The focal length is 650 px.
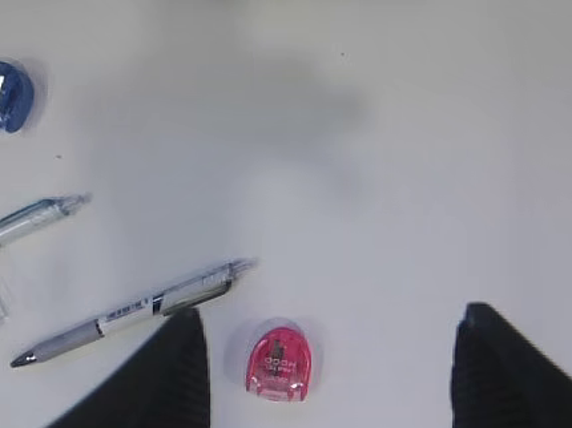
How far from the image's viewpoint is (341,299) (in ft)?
1.316

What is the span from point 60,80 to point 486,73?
271 mm

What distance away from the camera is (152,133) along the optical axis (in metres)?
0.417

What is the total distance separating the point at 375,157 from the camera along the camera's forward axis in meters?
0.409

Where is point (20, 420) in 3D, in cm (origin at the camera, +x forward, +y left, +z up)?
(40.3, 15.5, -12.1)

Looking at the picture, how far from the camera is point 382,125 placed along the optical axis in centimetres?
41.1

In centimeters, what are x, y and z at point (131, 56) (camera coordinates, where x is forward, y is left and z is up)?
(42.3, 9.9, 10.1)

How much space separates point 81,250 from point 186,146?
0.089 metres

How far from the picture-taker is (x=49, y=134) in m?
0.420

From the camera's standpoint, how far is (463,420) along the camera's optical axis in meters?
0.111

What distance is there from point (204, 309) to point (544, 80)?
25.9 centimetres

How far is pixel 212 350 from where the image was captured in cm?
40.2

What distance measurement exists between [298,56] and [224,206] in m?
0.108

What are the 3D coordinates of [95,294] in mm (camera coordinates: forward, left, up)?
(409, 115, -48)

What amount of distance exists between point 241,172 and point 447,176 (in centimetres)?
13.0

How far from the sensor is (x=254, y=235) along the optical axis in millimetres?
408

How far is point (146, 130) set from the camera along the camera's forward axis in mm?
418

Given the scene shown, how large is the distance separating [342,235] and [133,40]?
7.22 inches
